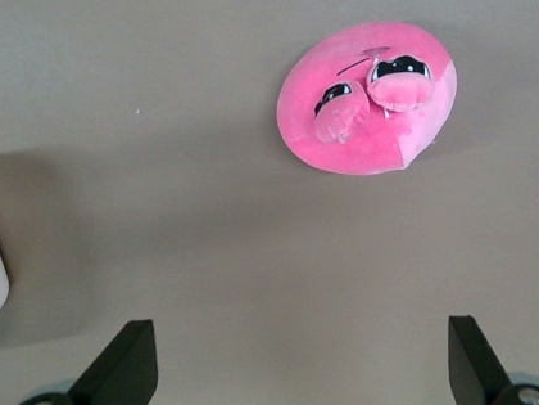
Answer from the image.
how far the toy at column 365, row 99 from gripper fingers
A rough figure will do.
269 mm.

